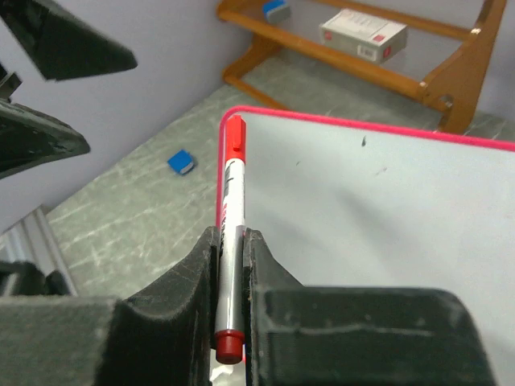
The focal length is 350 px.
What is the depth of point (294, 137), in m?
0.312
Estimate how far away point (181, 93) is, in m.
0.795
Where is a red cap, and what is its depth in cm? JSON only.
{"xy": [228, 337], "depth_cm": 10.3}
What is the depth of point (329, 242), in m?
0.310
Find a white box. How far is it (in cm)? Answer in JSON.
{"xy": [364, 35], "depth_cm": 48.5}
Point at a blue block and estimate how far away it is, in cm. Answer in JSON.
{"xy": [181, 164], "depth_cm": 68.6}
